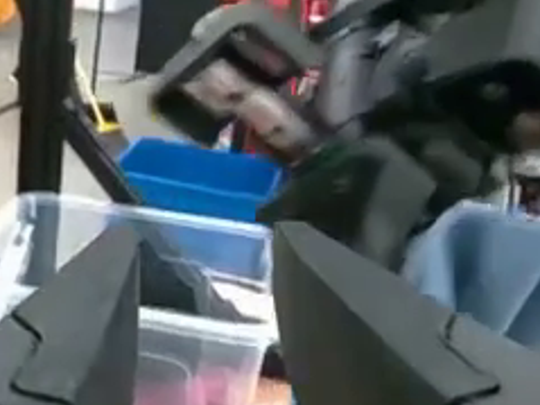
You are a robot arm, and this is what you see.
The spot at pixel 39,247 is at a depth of 0.707 meters.
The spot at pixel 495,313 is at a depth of 0.297 meters.
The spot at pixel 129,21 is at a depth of 5.403 meters.
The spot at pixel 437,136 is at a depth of 0.282 meters.
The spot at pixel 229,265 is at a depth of 0.715 meters.
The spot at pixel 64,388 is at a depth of 0.060 meters.
